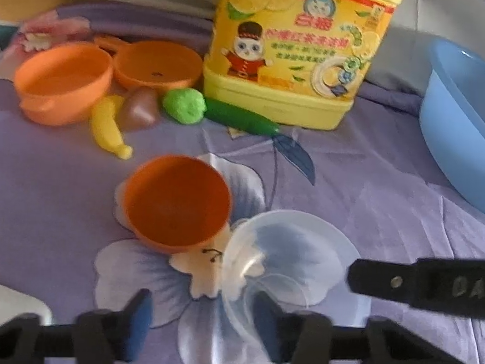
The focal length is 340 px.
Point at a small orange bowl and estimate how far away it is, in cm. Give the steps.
Location: (175, 201)
Edge pixels: (128, 220), (226, 184)
Span in pixels = √((226 − 128)² + (220 − 184)²) = 104 px
Real span ≈ 6.5 cm
Depth = focal length × real span / span in pixels = 340 × 6.5 / 104 = 21.2 cm
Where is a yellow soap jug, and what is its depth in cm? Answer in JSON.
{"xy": [307, 6], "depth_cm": 21.3}
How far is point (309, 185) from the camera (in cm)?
27.2
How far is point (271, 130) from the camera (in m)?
0.295
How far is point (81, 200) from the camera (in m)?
0.233
